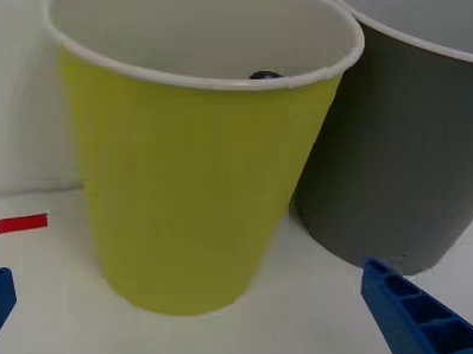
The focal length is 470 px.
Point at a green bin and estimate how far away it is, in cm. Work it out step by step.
Location: (199, 177)
Edge pixels: (77, 159), (330, 103)
Span in the image = √((330 - 77)² + (159 - 103)²) = 259 px
True span ≈ 17.0 cm
Depth = focal length × true span / span in the image = 470 × 17.0 / 259 = 30.8 cm
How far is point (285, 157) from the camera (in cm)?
29.3
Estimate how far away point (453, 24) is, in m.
0.444
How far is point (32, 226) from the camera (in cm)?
45.1
